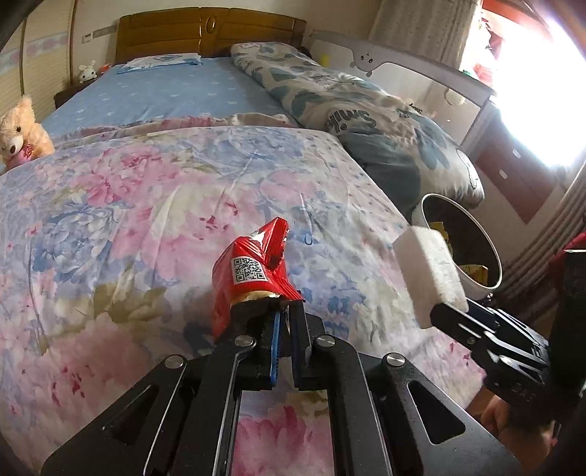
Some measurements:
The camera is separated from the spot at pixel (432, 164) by 16.2 in.
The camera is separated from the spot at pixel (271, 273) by 4.6 in.
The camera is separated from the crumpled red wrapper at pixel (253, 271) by 4.2 in.
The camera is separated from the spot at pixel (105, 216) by 7.3 in.
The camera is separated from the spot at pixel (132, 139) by 11.3 in.
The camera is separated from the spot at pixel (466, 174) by 18.2 in.
